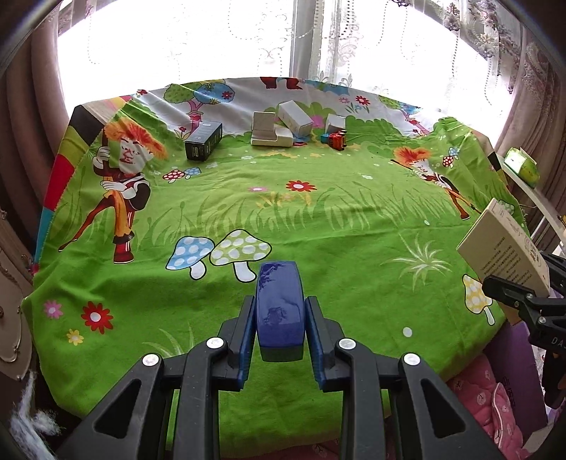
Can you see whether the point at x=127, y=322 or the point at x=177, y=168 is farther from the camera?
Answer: The point at x=177, y=168
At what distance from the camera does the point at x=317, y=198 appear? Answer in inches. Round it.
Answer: Roughly 11 inches
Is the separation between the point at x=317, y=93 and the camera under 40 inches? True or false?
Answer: True
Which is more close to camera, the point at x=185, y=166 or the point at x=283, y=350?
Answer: The point at x=283, y=350
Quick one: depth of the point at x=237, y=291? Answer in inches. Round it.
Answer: Roughly 7 inches
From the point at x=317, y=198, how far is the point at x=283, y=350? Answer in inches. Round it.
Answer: Roughly 9 inches
